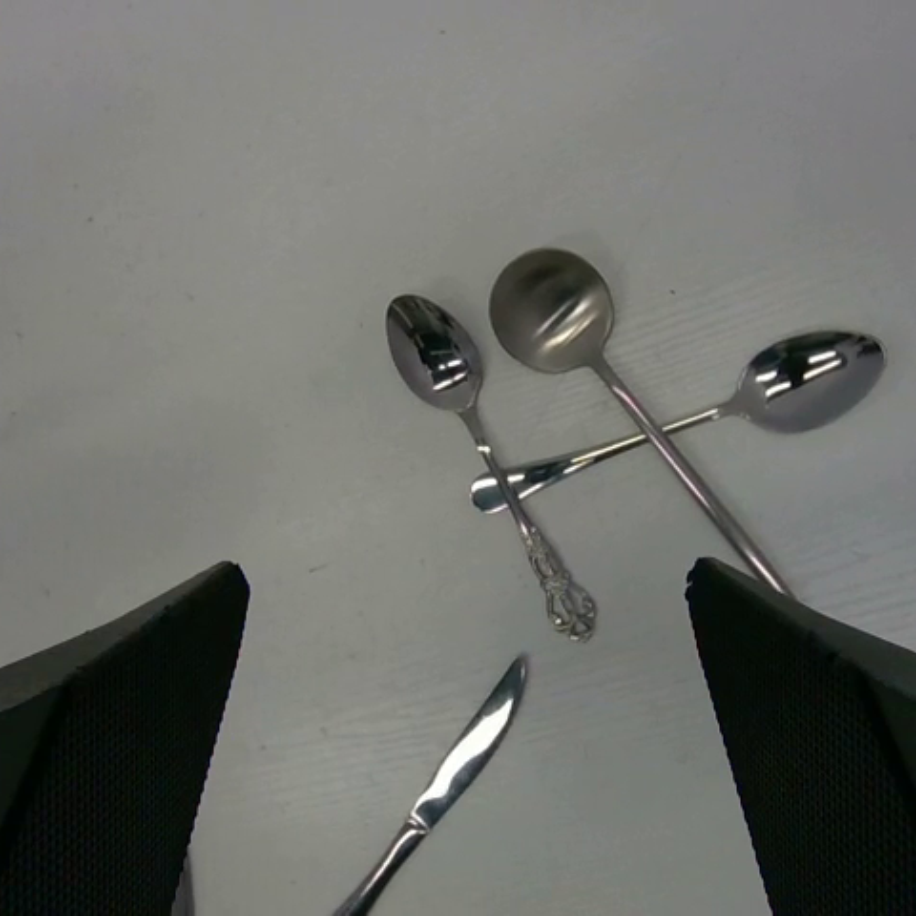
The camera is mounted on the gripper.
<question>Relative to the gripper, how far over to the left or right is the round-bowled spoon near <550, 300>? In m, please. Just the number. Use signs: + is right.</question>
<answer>+0.031</answer>
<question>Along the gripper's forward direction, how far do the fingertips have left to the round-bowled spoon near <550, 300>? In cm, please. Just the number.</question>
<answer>15.8</answer>
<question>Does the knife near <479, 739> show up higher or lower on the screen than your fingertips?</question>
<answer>lower</answer>
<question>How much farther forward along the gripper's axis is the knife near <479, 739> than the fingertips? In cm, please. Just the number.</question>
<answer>3.9</answer>
